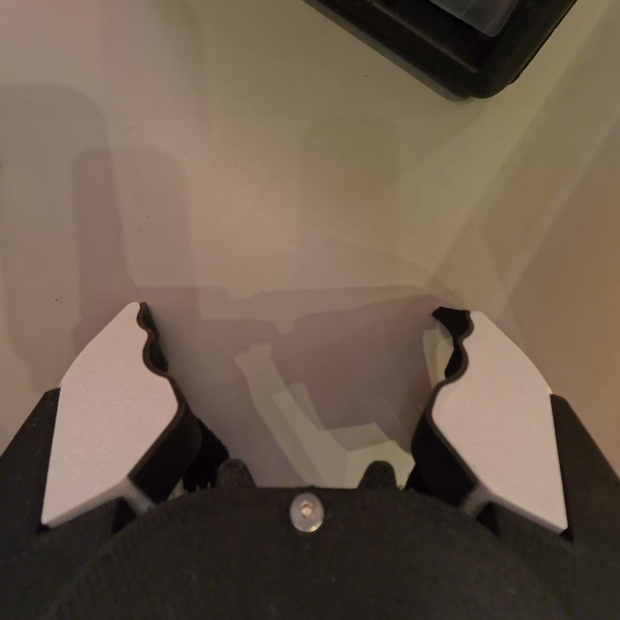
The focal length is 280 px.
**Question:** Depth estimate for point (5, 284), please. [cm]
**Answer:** Depth: 13.1 cm.

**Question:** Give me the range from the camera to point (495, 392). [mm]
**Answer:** 78 mm, roughly.

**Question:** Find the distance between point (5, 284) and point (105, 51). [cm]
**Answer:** Best guess: 12.9 cm.

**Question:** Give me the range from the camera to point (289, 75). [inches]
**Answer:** The camera is 5.9 in from point (289, 75).

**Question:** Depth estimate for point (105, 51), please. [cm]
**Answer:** 14.9 cm.

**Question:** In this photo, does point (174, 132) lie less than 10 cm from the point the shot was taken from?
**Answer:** no

